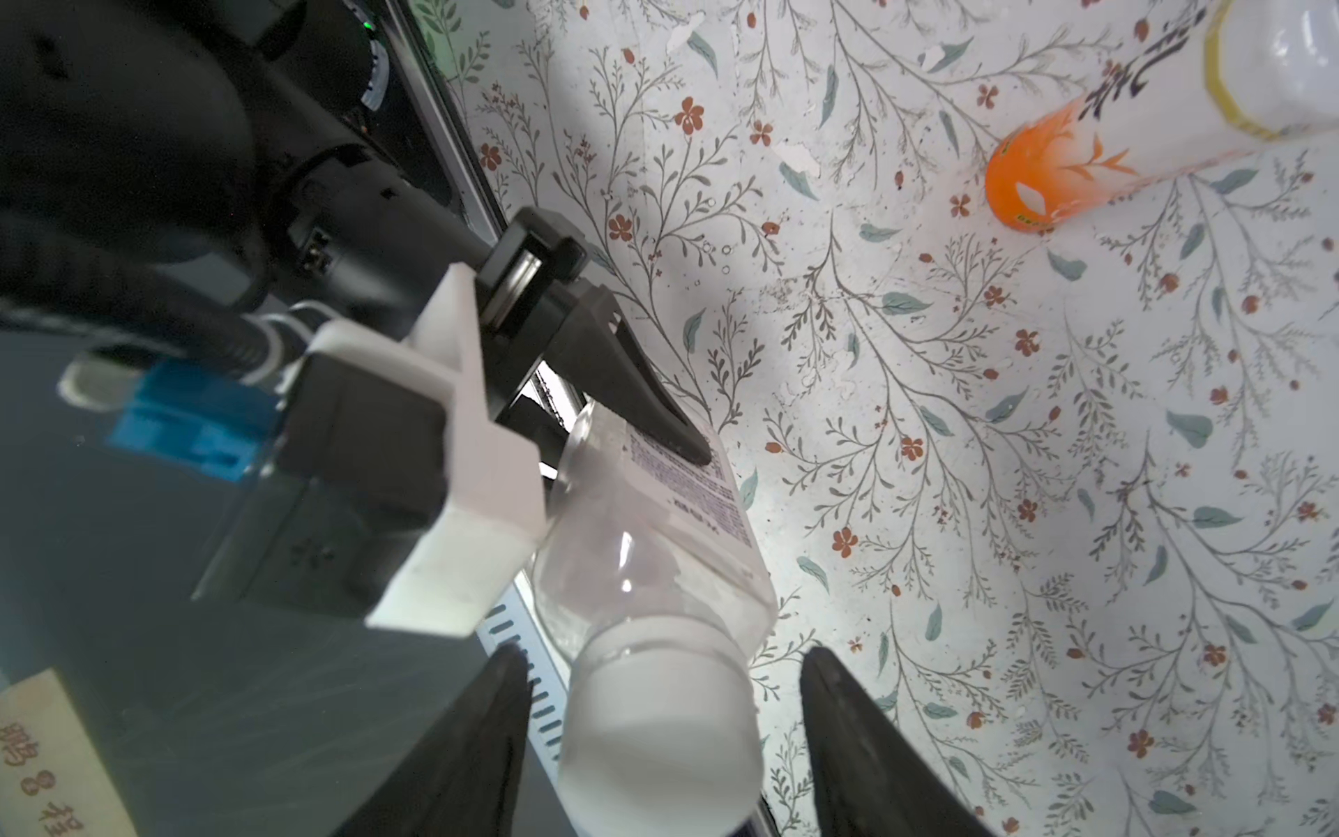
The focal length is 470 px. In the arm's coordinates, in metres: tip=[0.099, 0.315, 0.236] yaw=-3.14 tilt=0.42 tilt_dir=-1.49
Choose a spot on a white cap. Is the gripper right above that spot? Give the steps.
White cap: at (662, 751)
Spot straight below the gripper: (667, 677)
Gap right in the picture ≈ -0.001 m
Gap up in the picture ≈ -0.006 m
Picture right, in the arm's axes = (cos(yaw), sin(yaw)) = (cos(-3.14), sin(-3.14)) = (-1.000, -0.002)
Picture up, in the arm's axes = (-sin(yaw), cos(yaw)) = (0.002, -1.000)
Move = gap right × picture right + gap up × picture up = -0.001 × (-1.000, -0.002) + (-0.006) × (0.002, -1.000) = (0.001, 0.006) m
Target = tip + move = (0.099, 0.315) + (0.001, 0.006) = (0.100, 0.321) m
Distance to move = √(0.001² + 0.006²) = 0.006 m
Lined up (within 0.02 m)? 0.006 < 0.02, so yes
